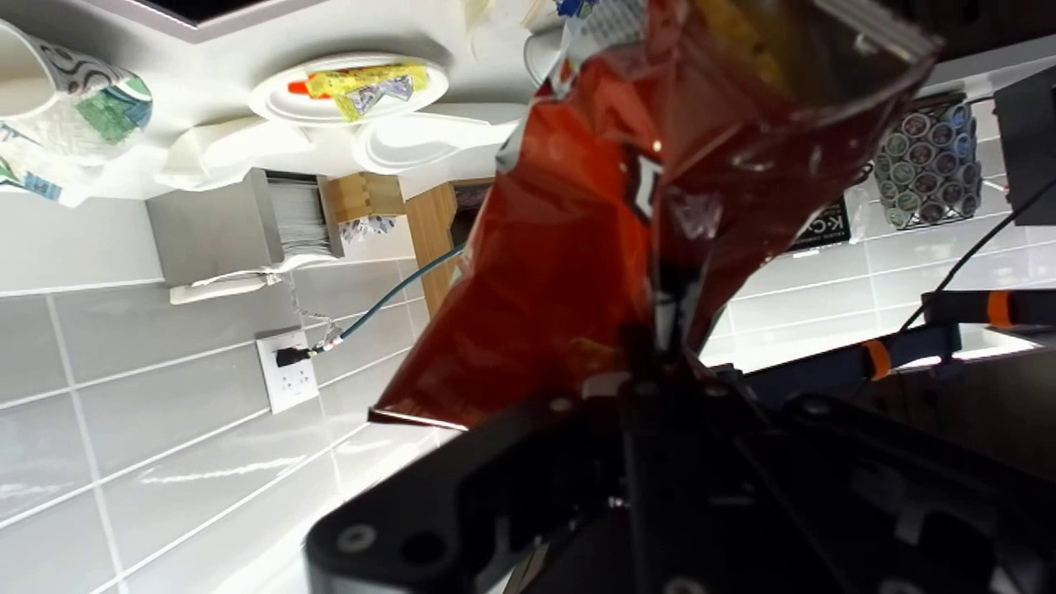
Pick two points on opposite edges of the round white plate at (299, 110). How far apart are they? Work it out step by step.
Actual size: about 14.7 cm
Opposite edges: (249, 104), (445, 74)
Size in pixels = sqrt((445 - 249)^2 + (104 - 74)^2) = 198 px
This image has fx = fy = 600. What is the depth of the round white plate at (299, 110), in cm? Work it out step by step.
Depth = focal length * actual size / size in pixels = 600 * 14.7 / 198 = 44.5 cm
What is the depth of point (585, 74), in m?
0.14
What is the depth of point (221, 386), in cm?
82.9
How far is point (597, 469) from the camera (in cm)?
12.5
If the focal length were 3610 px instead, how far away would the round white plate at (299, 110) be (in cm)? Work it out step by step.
Depth = focal length * actual size / size in pixels = 3610 * 14.7 / 198 = 268.0 cm
